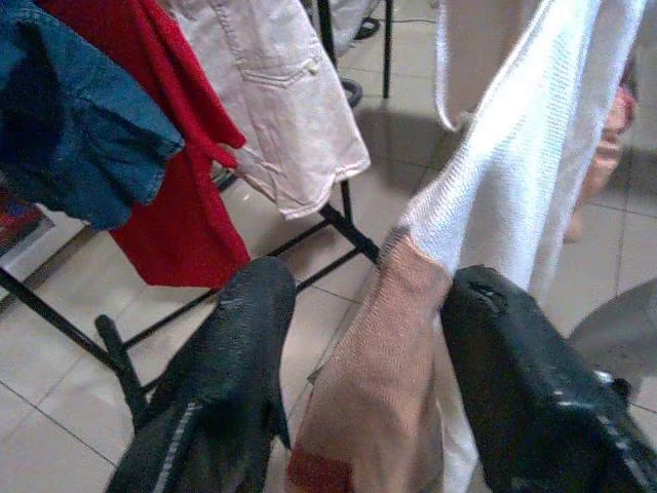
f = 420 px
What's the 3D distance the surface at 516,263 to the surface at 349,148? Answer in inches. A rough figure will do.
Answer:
~24 in
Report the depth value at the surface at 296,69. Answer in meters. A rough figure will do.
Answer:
~0.59 m
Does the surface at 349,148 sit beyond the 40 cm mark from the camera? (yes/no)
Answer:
yes
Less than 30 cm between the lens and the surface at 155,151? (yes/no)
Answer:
no
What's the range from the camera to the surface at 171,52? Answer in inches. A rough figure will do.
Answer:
~19 in
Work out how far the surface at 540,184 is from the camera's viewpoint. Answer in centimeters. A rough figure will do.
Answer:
~11 cm
